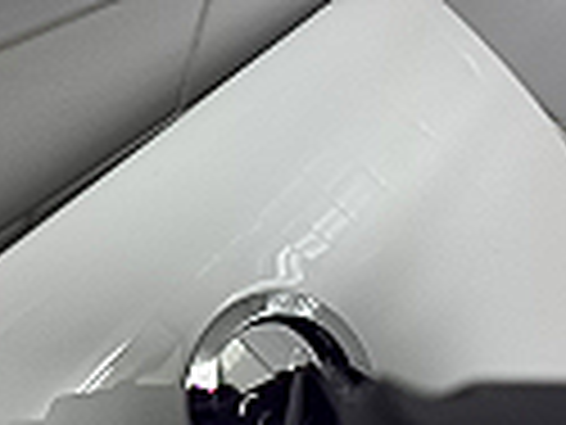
sensor-to-spot at pixel [536, 61] distance - 10.8 in.
camera range to the spot at pixel [545, 97] - 11.1 in.
distance from camera to the spot at pixel [563, 124] - 11.2 in.
the spot at pixel [554, 110] camera distance - 11.1 in.
est. distance the spot at pixel [554, 110] to the spot at pixel [563, 124] - 0.4 in.
the spot at pixel [532, 61] distance to camera - 10.8 in.
spatial distance the spot at pixel [536, 61] to the spot at pixel [545, 97] - 1.0 in.
